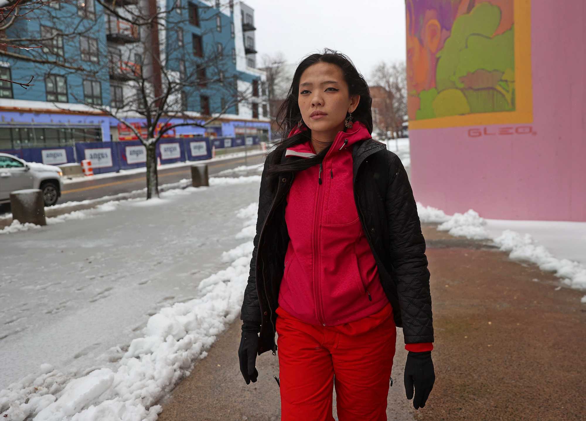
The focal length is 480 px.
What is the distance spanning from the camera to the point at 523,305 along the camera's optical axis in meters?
4.66

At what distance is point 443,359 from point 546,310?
4.85 ft

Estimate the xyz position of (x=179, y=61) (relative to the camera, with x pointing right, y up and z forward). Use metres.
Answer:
(-4.05, 5.29, 17.23)

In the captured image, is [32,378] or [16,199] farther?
[16,199]

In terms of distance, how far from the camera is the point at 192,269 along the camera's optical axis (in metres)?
6.55

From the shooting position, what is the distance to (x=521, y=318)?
14.3 feet

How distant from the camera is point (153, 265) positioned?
6828mm

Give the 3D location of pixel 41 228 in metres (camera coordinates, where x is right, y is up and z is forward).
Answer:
(-5.28, -0.38, 10.17)

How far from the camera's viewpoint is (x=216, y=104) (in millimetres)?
49156

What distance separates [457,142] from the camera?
29.0 feet

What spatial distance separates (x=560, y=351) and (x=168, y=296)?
381cm

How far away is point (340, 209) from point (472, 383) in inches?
82.4

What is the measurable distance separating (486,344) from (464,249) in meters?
3.17

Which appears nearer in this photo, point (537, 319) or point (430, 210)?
point (537, 319)

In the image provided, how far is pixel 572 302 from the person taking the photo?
15.2 ft

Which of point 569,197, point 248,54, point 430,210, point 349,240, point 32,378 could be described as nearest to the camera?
point 349,240

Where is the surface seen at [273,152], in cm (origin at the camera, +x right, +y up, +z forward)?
(-9, 27, 223)

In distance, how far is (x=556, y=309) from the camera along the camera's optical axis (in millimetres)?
4500

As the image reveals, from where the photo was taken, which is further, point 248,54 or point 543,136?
point 248,54

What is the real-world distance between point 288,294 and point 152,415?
5.02ft

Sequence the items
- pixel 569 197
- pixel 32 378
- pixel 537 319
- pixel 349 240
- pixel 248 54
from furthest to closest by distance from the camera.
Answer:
1. pixel 248 54
2. pixel 569 197
3. pixel 537 319
4. pixel 32 378
5. pixel 349 240

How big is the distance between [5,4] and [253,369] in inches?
225

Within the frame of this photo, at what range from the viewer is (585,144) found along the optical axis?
742cm
